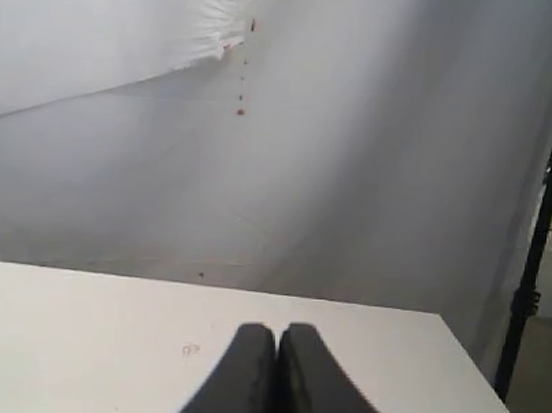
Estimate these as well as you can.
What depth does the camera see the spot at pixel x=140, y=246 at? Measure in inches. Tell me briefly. The camera is separated from the spot at pixel x=140, y=246 by 39.7 inches.
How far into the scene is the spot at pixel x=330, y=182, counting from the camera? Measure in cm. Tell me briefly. Measured from the camera, the spot at pixel x=330, y=182 is 100.8 centimeters away.
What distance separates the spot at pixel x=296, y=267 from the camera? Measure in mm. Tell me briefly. From where the picture was taken, the spot at pixel x=296, y=267 is about 1045 millimeters away.
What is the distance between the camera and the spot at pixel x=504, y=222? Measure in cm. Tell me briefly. The spot at pixel x=504, y=222 sits 104.6 centimeters from the camera.
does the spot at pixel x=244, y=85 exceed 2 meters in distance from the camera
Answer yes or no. No.
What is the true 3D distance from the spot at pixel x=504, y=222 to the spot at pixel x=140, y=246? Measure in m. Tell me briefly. From the spot at pixel x=504, y=222 to the spot at pixel x=140, y=246 it is 0.557 meters.
